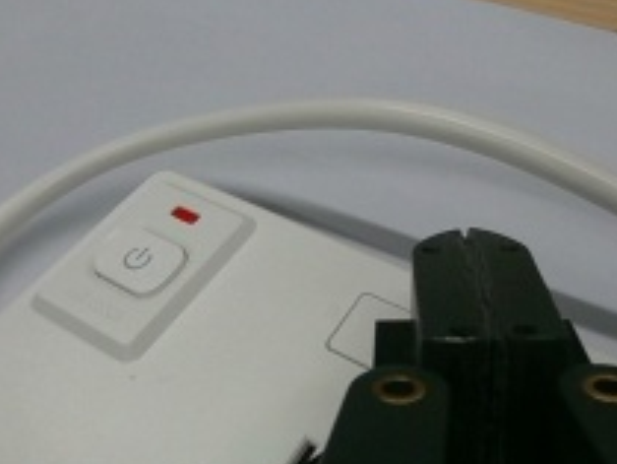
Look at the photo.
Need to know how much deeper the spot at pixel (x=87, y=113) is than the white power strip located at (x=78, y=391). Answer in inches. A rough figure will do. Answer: 4
